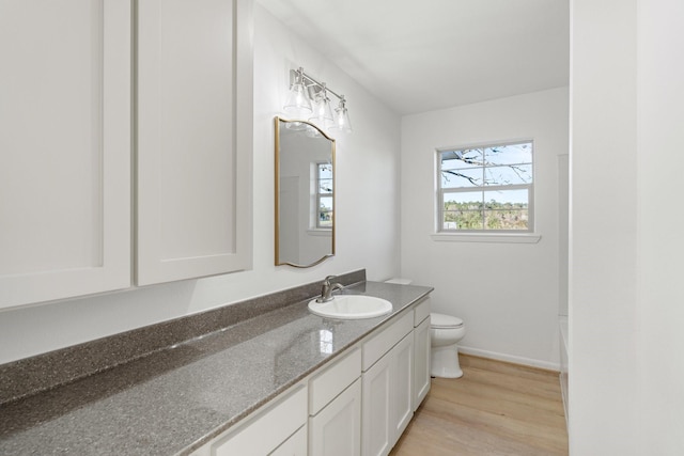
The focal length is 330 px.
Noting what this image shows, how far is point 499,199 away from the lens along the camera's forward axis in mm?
3232

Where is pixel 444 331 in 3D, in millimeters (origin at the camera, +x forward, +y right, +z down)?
(2713, 841, 855)

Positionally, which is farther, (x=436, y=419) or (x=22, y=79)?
(x=436, y=419)

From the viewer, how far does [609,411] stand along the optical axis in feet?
3.76

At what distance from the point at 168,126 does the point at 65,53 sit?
270mm

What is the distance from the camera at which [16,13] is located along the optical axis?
2.24ft

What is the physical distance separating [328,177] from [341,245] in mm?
523

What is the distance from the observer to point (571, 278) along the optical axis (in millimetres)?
1228

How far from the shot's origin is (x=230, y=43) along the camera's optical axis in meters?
1.18

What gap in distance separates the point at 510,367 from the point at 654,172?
260 centimetres

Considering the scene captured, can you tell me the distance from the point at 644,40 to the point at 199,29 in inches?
54.8

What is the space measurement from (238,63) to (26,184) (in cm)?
77

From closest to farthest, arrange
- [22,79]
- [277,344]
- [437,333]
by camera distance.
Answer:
[22,79] < [277,344] < [437,333]

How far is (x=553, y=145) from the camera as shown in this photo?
2.87 m

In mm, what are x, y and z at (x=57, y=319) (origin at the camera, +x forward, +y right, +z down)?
(1010, -874, 282)

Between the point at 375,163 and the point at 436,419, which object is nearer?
the point at 436,419

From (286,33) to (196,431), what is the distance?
1995 mm

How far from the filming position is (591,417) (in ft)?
3.86

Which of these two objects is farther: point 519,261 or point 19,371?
point 519,261

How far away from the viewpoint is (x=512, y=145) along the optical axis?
3168 mm

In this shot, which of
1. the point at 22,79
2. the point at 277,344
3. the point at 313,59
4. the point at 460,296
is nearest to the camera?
the point at 22,79

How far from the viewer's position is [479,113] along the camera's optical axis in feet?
10.5

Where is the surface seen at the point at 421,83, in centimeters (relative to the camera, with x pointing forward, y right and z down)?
(277, 67, -121)
